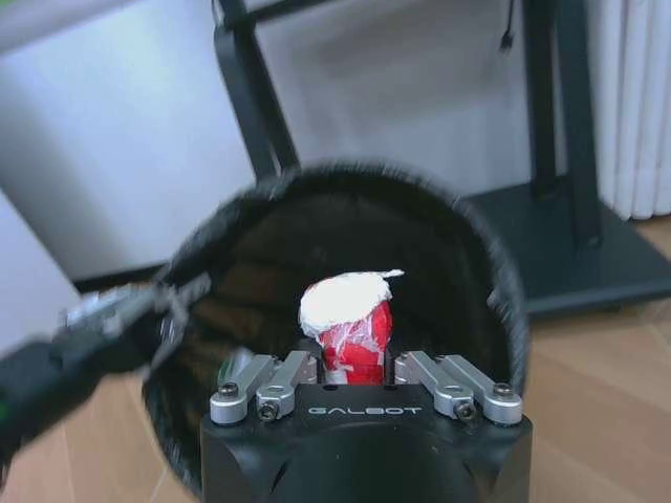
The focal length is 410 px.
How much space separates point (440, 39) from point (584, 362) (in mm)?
676

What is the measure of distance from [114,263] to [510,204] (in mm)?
1162

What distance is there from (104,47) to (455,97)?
81.7 centimetres

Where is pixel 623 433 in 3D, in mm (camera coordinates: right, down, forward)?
(377, 230, 524)

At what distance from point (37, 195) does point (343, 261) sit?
4.053 feet

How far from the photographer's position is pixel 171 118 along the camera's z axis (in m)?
1.023

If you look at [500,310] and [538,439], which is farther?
[538,439]

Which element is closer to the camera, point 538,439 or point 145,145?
point 538,439

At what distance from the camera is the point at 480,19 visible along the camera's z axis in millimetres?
827

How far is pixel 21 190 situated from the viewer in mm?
1193

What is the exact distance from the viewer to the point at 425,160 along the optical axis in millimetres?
997

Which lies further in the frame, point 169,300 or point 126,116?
point 126,116

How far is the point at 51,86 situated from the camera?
1.015 metres

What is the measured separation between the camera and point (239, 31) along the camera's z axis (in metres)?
0.687

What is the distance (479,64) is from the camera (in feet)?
2.855

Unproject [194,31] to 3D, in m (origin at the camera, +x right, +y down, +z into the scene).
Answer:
(-0.301, -0.497, 0.907)

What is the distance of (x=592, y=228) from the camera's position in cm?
69.6
